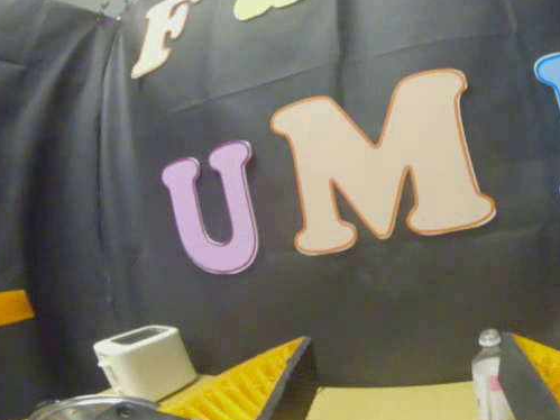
Depth-wise, the toaster at (x=145, y=361) or the spot at (x=494, y=245): which comes first? the spot at (x=494, y=245)
What's the camera depth reading for the spot at (x=351, y=316)? Report lengths in centimeters. 65.5 centimetres
is the spot at (x=225, y=254) behind the spot at (x=391, y=93) depth-wise yes
Pick the nearer of the spot at (x=370, y=62) and the spot at (x=191, y=76). the spot at (x=370, y=62)
Tell me the distance from the camera to the spot at (x=493, y=46). Report lengths in centimeters. 49.8 centimetres
What distance separates the spot at (x=493, y=46) from the toaster at (x=145, y=361)? Report lengths in centimeters. 100.3 centimetres
Between the spot at (x=494, y=245) and the spot at (x=351, y=316), how far is it? Report lengths in centimeters. 30.7 centimetres
